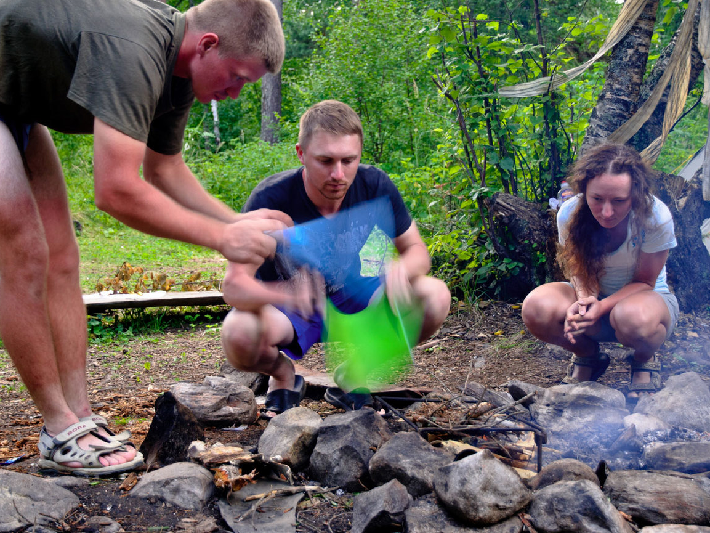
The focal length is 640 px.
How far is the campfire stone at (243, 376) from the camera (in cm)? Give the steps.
Edge pixels: (219, 370), (268, 387)
Real size ≈ 25.3 cm
Size in the image = √((268 - 219)² + (387 - 370)²) = 52 px
Distance from the camera = focal length · real size / size in the image = 640 · 25.3 / 52 = 311.4 cm
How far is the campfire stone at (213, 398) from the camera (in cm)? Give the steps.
Edge pixels: (177, 399), (252, 392)
Real size ≈ 30.5 cm
Size in the image = √((252 - 177)² + (399 - 392)²) = 75 px
Distance from the camera = focal length · real size / size in the image = 640 · 30.5 / 75 = 260.3 cm
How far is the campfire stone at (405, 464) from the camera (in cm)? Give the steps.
Edge pixels: (373, 455), (433, 491)
Real size ≈ 20.8 cm
Size in the image = √((433 - 373)² + (491 - 455)²) = 70 px
Distance from the camera = focal length · real size / size in the image = 640 · 20.8 / 70 = 190.2 cm
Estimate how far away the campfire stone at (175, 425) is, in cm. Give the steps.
Edge pixels: (192, 412), (145, 462)
Real size ≈ 22.7 cm
Size in the image = √((192 - 145)² + (462 - 412)²) = 69 px
Distance from the camera = focal length · real size / size in the image = 640 · 22.7 / 69 = 210.6 cm
